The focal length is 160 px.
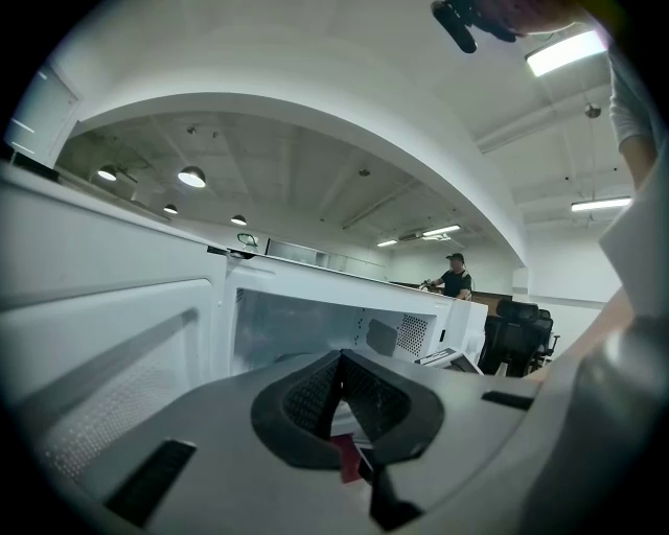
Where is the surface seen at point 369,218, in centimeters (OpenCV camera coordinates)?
(93.8, -150.8, 444.1)

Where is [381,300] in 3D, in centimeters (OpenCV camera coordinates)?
(5.0, 3.5, 17.7)

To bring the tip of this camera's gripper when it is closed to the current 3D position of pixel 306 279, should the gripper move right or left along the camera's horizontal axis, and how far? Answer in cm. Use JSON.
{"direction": "left", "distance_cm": 3.7}

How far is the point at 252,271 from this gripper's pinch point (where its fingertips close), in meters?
0.099

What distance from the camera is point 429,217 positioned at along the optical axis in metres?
3.678

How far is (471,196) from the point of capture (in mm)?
1422

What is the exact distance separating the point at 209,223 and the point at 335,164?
427.8 cm

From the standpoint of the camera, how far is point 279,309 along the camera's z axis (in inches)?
15.08

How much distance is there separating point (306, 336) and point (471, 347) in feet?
1.246

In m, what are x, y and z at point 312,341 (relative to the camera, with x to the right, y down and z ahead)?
(-0.070, 0.195, 0.411)

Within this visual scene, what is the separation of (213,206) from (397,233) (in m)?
6.007

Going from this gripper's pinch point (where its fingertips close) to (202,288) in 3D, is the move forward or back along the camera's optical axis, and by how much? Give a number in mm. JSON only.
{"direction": "back", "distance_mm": 35}

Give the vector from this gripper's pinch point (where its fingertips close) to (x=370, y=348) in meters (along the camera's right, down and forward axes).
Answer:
(0.073, 0.138, 0.250)

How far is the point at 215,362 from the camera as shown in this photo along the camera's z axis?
0.328 feet

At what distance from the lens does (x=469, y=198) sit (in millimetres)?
1395

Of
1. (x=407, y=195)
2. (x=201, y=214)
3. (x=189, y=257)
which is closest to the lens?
(x=189, y=257)

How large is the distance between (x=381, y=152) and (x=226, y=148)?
3159 mm

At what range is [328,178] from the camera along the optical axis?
10.113ft

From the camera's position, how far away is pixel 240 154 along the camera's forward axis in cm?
249.2

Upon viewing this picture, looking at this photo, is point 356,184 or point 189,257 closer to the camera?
point 189,257

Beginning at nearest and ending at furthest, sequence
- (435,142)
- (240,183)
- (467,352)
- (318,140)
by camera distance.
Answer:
(467,352) < (435,142) < (318,140) < (240,183)

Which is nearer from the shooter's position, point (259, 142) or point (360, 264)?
point (259, 142)

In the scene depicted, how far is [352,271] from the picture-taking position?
5.390m

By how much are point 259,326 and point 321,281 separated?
0.301m

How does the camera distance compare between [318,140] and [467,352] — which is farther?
[318,140]

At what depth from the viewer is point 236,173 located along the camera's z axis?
3.078 metres

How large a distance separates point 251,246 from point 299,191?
384.6 centimetres
